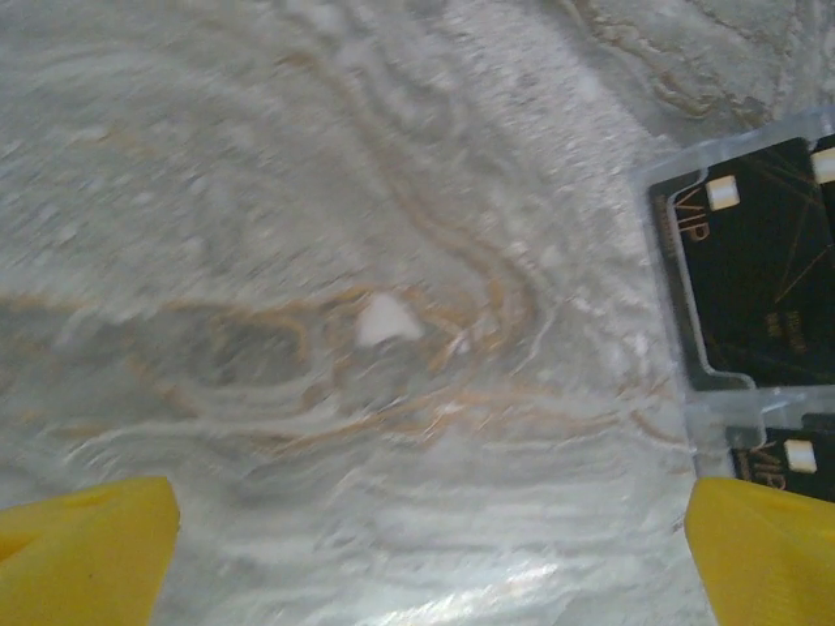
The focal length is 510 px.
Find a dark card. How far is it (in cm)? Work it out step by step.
Pixel: (752, 224)
Endpoints: (728, 160), (778, 386)
Span in the image = √((778 − 728)² + (386 − 160)²) = 231 px
Physical span ≈ 8.4 cm
Depth = focal length × physical span ÷ span in the image = 510 × 8.4 ÷ 231 = 18.5 cm
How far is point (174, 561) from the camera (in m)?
0.15
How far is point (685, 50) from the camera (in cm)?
22.3
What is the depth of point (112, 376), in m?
0.14
